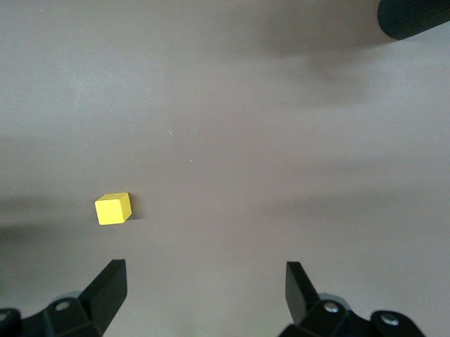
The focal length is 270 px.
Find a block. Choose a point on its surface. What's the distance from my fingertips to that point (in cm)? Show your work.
Where the fingertips would meet: pixel (208, 268), depth ~ 16.4 cm
Block: pixel (113, 207), depth ~ 51.6 cm
Ahead = object depth - fingertip depth = 51.6 - 16.4 = 35.2 cm
Right of the fingertips ~ -20.5 cm
Down from the fingertips ~ 1.3 cm
Straight-line distance = sqrt(ahead**2 + right**2 + down**2) = sqrt(35.2**2 + (-20.5)**2 + 1.3**2) = 40.8 cm
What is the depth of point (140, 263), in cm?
59.7
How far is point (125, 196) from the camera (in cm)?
54.8
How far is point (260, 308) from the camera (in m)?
0.62
